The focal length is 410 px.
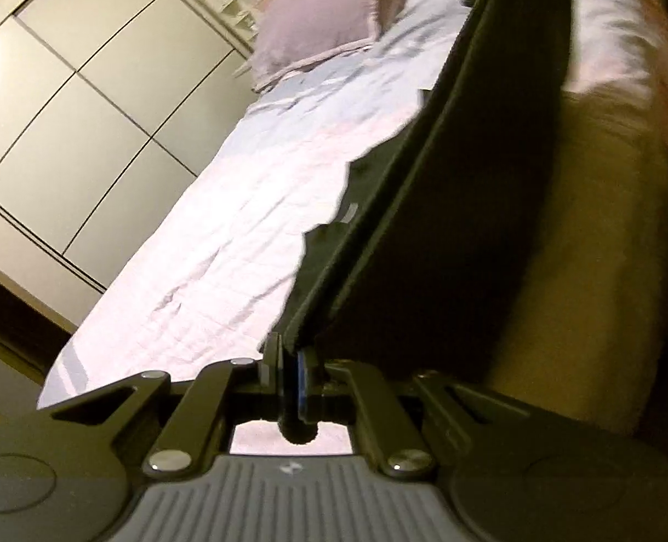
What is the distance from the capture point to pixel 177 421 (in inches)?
2.89

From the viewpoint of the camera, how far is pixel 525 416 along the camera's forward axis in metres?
0.075

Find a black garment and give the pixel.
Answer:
(452, 158)

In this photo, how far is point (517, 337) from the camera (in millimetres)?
333

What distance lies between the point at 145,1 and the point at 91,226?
1.485 m

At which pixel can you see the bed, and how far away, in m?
(217,246), 0.919 m

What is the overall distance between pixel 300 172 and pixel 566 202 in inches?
23.81

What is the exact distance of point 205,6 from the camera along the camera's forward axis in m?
2.108

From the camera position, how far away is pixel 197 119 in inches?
88.98

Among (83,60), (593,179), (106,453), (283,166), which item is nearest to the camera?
(106,453)

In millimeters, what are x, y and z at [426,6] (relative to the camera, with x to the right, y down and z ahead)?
(294, -766, 1002)

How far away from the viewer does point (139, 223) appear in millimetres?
2120

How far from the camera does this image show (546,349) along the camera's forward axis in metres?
0.316

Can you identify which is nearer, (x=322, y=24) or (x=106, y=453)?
(x=106, y=453)

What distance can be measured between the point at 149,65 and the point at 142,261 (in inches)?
59.28

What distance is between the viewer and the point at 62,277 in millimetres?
1872

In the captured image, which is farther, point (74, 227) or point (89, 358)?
point (74, 227)

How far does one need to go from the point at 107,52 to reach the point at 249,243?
1983 millimetres

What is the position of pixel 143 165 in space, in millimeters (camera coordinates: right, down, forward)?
(-1082, -600, 2101)

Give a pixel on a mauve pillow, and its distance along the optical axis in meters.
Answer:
(321, 10), 1.191 meters
